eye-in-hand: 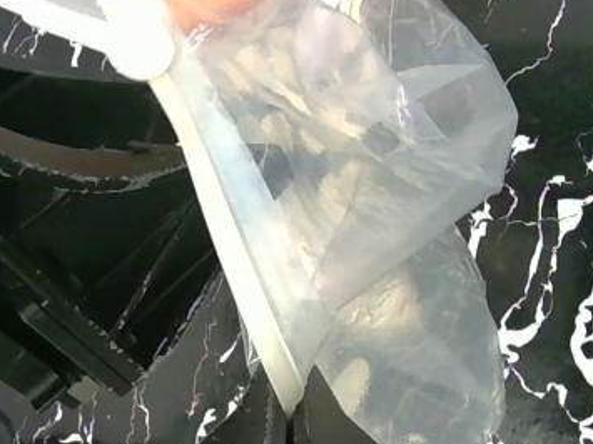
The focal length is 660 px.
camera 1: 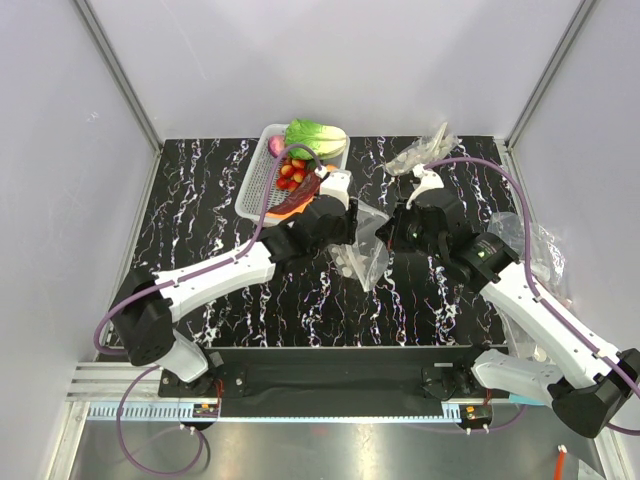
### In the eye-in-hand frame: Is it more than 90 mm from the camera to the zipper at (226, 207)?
Yep

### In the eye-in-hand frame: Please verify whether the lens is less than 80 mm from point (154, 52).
Nope

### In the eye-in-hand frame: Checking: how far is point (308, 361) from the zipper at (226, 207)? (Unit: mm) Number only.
34

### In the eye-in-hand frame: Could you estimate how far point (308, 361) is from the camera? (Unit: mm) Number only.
124

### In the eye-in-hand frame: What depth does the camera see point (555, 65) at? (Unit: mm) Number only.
375

